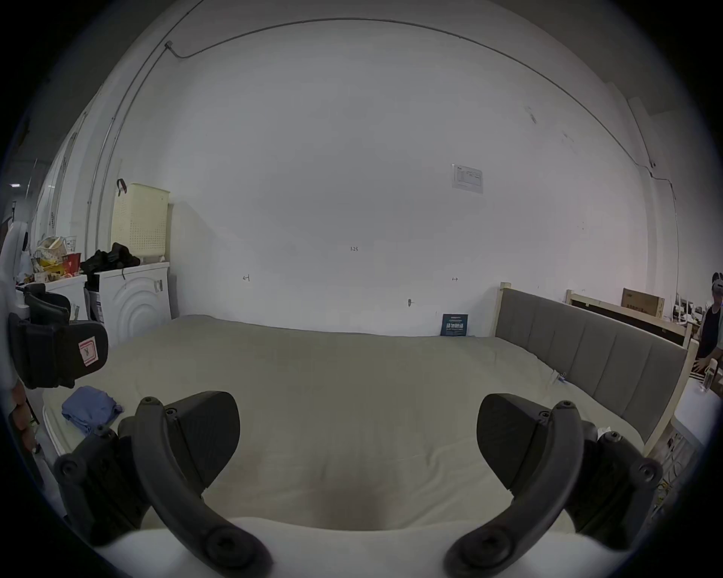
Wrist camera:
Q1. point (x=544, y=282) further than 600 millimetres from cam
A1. yes

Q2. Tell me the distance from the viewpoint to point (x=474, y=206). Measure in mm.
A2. 1130 millimetres

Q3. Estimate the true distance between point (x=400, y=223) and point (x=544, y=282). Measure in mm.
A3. 1177 millimetres

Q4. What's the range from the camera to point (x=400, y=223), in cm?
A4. 114.1 centimetres

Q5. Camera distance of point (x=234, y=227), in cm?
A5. 111.8 centimetres

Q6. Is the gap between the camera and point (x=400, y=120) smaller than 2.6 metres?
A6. yes

